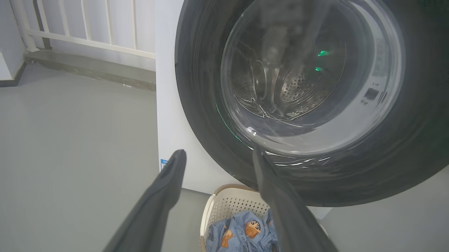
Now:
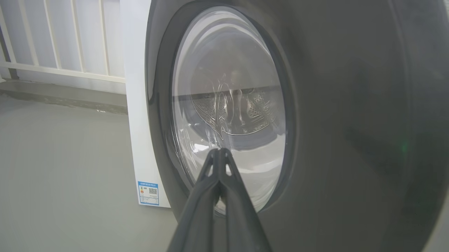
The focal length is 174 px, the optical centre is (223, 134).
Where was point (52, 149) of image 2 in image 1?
[79, 119]
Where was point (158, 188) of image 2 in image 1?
hidden
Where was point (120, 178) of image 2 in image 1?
[143, 154]
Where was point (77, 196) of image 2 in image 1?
[101, 167]
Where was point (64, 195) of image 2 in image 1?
[88, 165]
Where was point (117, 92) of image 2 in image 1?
[143, 68]
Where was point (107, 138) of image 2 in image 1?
[132, 112]
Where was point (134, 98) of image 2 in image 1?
[164, 68]
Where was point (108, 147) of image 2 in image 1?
[133, 122]
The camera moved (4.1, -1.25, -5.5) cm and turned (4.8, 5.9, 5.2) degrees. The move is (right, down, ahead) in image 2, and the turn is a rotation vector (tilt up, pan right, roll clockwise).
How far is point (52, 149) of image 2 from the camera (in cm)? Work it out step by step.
In image 1: (79, 119)
Lens distortion: too large to triangulate
Estimated depth ≈ 84.2 cm
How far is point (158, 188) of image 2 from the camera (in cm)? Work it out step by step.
In image 1: hidden, so can't triangulate
Estimated depth ≈ 58.5 cm
